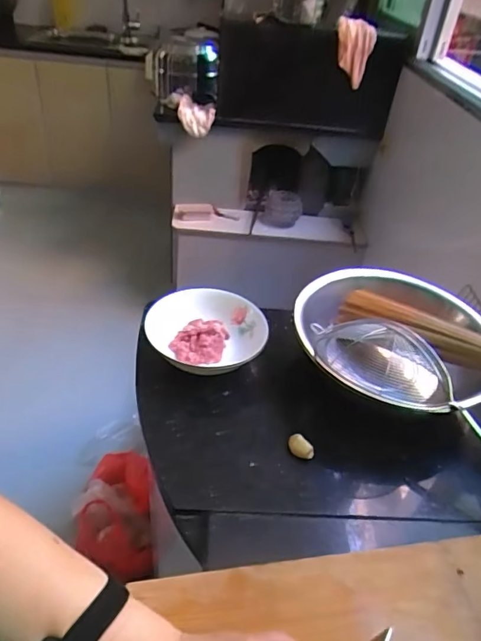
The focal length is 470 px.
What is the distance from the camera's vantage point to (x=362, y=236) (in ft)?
5.888

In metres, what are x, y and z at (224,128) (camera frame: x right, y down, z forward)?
(-0.057, -0.678, 1.666)

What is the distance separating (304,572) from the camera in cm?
45.7

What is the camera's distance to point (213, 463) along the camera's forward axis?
562 mm

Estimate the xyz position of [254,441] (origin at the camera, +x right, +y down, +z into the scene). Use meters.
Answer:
(0.018, 0.152, 0.592)

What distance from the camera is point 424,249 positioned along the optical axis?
1.690m

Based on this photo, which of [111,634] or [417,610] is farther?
[417,610]

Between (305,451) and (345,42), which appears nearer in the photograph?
(305,451)

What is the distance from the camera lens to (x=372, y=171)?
66.30 inches

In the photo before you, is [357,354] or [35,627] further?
[357,354]

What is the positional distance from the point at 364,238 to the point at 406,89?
52.5 cm

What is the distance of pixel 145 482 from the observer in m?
1.271

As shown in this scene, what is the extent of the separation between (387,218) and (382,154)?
233 millimetres

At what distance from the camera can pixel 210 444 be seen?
0.584 metres

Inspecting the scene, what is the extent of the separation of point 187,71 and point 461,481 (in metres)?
1.621

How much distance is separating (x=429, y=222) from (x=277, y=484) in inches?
55.85

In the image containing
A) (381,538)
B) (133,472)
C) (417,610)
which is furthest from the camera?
(133,472)

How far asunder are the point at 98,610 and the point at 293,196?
5.176 ft

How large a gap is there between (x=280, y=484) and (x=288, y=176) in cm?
142.4

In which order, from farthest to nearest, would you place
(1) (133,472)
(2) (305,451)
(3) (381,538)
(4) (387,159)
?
(4) (387,159) > (1) (133,472) > (2) (305,451) > (3) (381,538)

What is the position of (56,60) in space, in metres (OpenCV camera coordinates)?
(-0.876, -1.239, 2.250)

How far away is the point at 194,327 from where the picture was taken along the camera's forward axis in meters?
0.707

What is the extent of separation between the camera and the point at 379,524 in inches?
20.53
